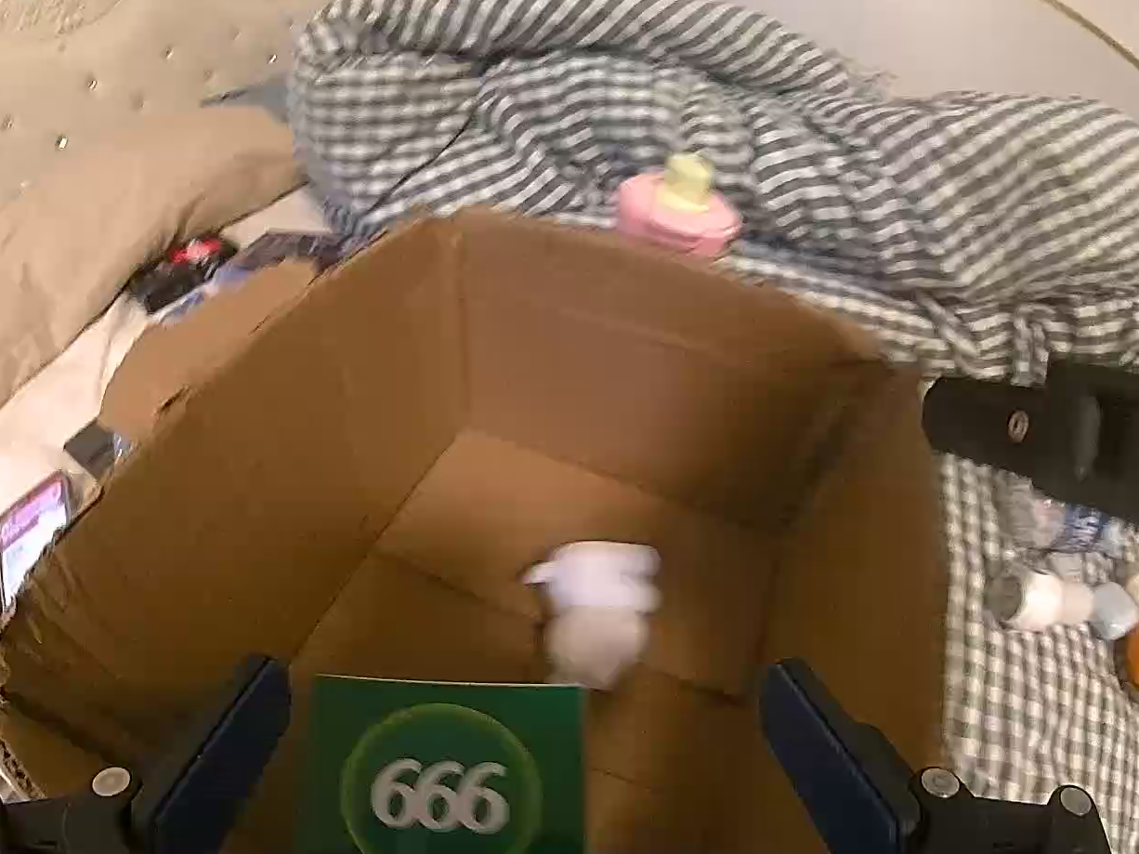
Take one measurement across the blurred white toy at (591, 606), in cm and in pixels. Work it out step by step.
Actual size ~ 6.4 cm
Edges: (590, 541), (594, 688)
Size in the image = sqrt((594 - 590)**2 + (688 - 541)**2) = 147 px
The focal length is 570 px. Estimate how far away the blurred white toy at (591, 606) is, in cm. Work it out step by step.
Distance from the camera = focal length * actual size / size in the image = 570 * 6.4 / 147 = 24.8 cm
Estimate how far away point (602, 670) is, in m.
0.228
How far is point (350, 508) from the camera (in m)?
0.263
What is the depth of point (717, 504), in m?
0.302
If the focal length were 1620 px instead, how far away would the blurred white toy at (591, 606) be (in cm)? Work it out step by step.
Distance from the camera = focal length * actual size / size in the image = 1620 * 6.4 / 147 = 70.5 cm
